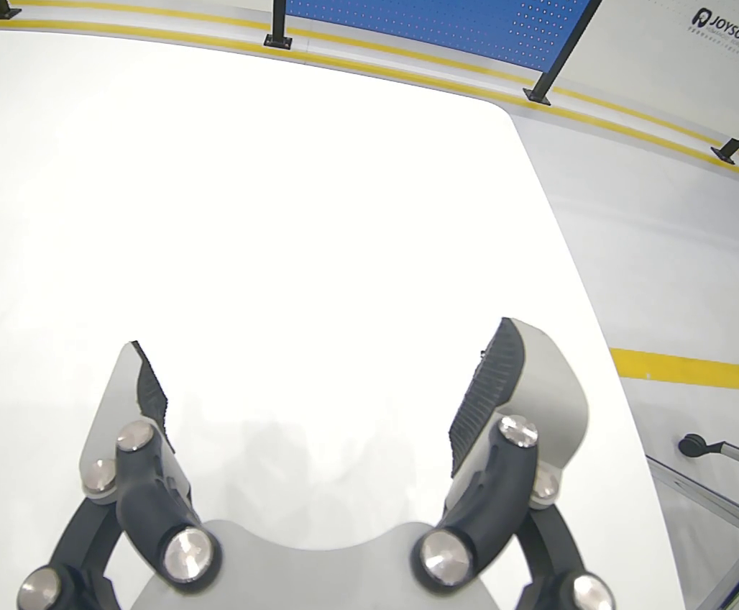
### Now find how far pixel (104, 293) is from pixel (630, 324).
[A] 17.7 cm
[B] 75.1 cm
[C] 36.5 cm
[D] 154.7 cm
D

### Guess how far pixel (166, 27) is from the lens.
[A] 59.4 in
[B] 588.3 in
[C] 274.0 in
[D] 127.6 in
A

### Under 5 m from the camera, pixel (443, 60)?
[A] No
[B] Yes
B

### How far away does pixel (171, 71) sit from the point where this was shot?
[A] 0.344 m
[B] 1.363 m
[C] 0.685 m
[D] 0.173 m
A

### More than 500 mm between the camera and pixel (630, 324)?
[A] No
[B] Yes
B

